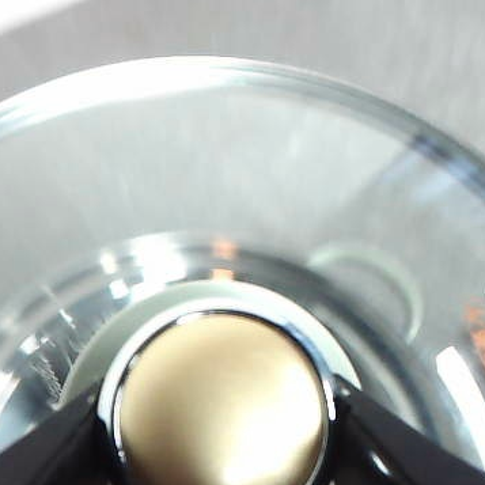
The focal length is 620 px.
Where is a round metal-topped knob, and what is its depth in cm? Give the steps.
Pixel: (223, 410)
Edges: (120, 419), (326, 419)
Apparent size = 326 − 120 = 206 px
Real size ≈ 3.4 cm
Distance from the camera = focal length × real size / apparent size = 620 × 3.4 / 206 = 10.2 cm
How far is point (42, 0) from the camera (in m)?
0.610
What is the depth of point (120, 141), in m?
0.512
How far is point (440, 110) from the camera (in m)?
0.562
